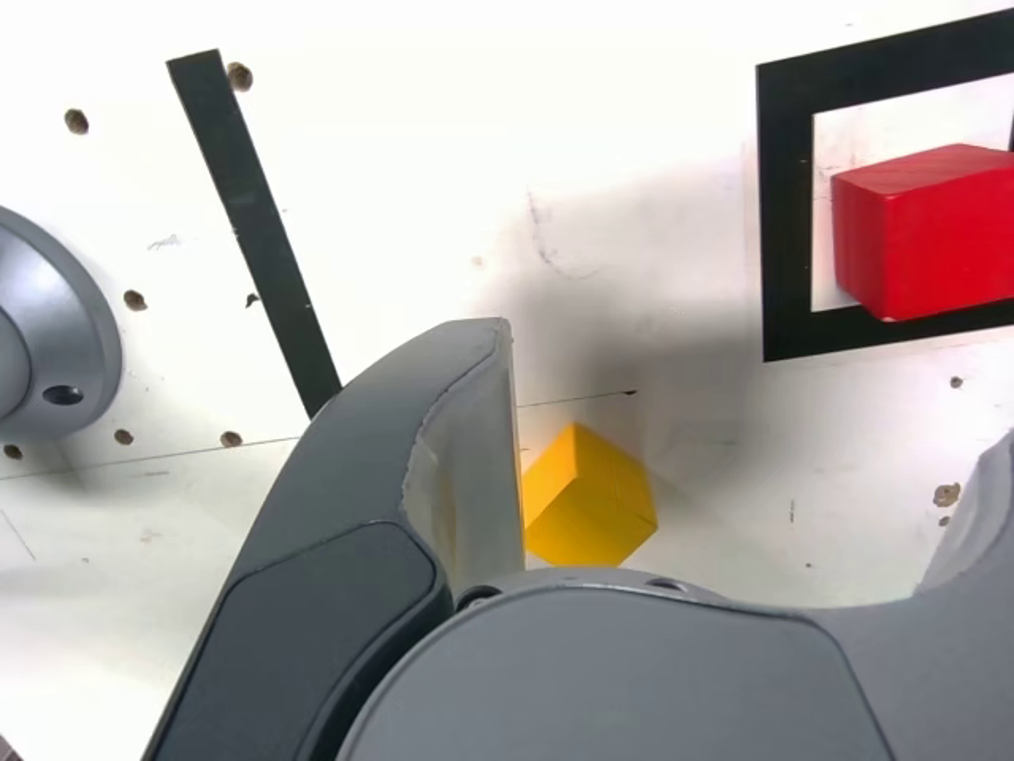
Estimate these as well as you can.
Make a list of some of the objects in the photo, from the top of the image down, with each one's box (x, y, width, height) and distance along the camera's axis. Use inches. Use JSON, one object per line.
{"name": "red block", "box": [832, 144, 182, 176], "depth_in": 7.0}
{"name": "yellow cube", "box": [523, 423, 135, 143], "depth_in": 9.0}

